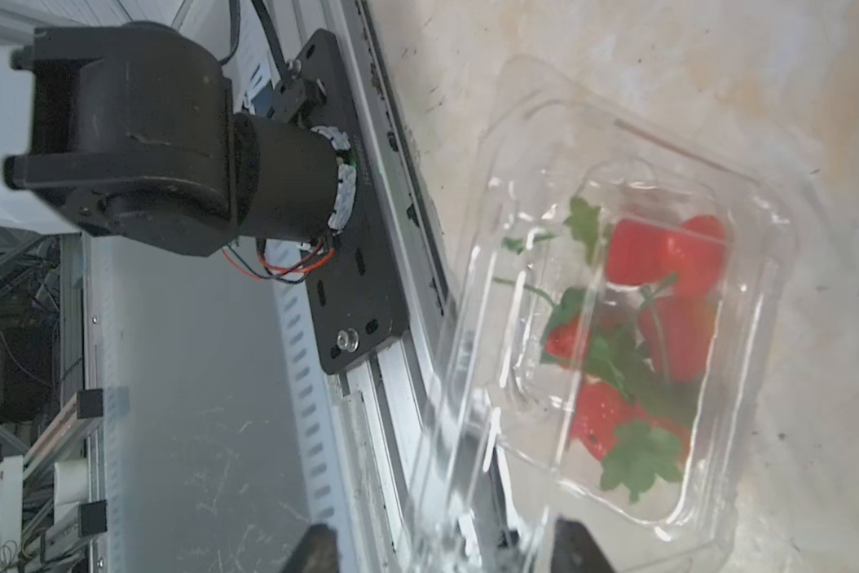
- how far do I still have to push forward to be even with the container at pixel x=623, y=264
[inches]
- Around 4.3 inches to go.
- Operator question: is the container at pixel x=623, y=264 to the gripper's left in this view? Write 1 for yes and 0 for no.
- 0
